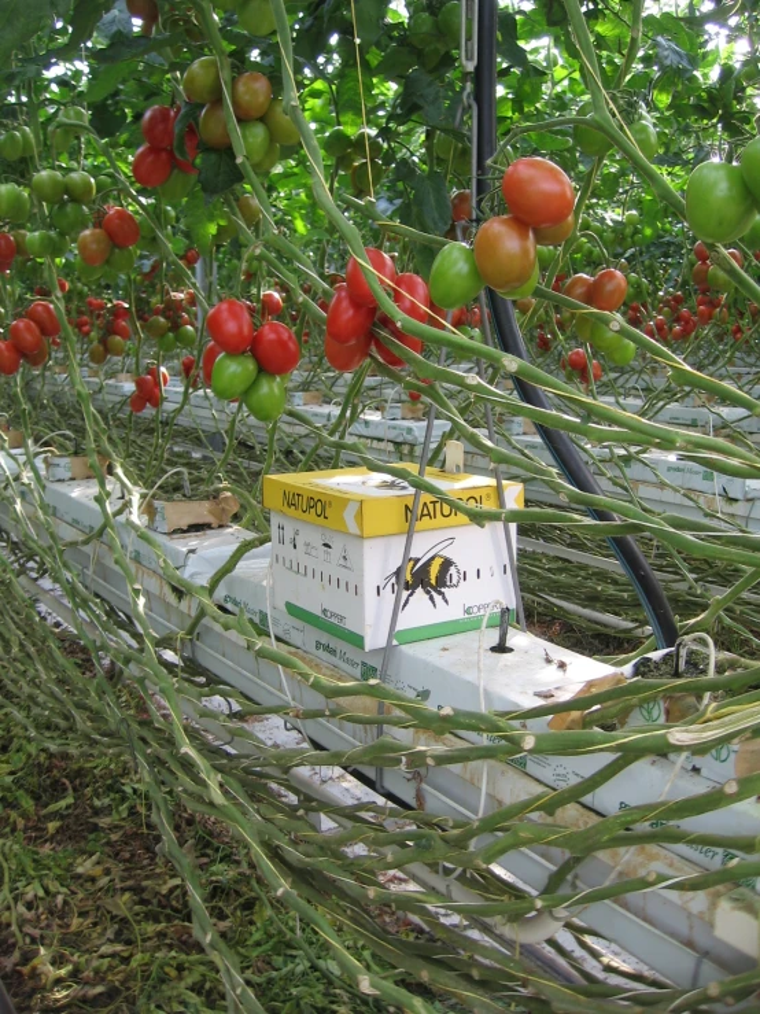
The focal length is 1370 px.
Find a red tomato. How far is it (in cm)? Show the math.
Pixel: (538, 192)
Edge pixels: (509, 166), (565, 218)
Span in pixels = √((565 − 509)² + (218 − 166)²) = 76 px
True span ≈ 6.6 cm
Distance = focal length × true span ÷ span in pixels = 1370 × 6.6 ÷ 76 = 119.0 cm
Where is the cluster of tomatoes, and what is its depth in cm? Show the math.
Pixel: (508, 236)
Edge pixels: (442, 306), (565, 173)
Span in pixels = √((565 − 442)² + (306 − 173)²) = 181 px
True span ≈ 15.7 cm
Distance = focal length × true span ÷ span in pixels = 1370 × 15.7 ÷ 181 = 118.8 cm
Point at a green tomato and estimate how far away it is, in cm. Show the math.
Pixel: (719, 202)
Edge pixels: (714, 162), (723, 242)
Span in pixels = √((723 − 714)² + (242 − 162)²) = 81 px
True span ≈ 6.4 cm
Distance = focal length × true span ÷ span in pixels = 1370 × 6.4 ÷ 81 = 108.2 cm
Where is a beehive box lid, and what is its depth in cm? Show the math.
Pixel: (379, 498)
Edge pixels: (264, 498), (521, 498)
Span in pixels = 521 − 264 = 257 px
True span ≈ 32.9 cm
Distance = focal length × true span ÷ span in pixels = 1370 × 32.9 ÷ 257 = 175.4 cm
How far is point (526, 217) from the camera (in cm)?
118.5
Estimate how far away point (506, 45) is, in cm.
203.7
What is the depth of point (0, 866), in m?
2.345
